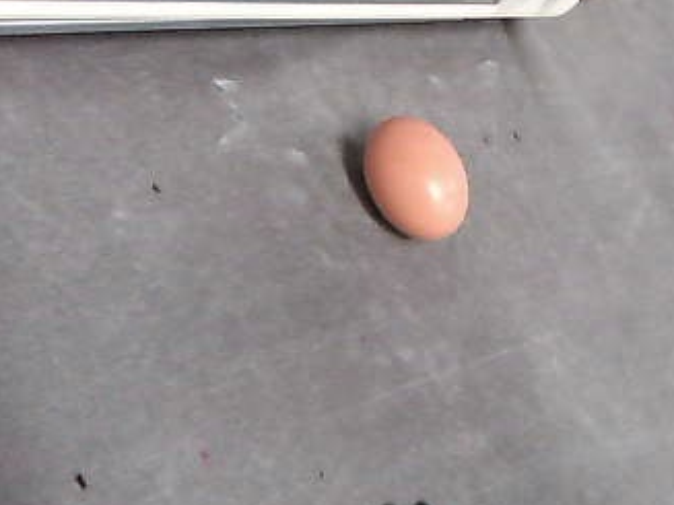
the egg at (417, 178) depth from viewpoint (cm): 41
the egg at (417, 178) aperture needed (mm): 46
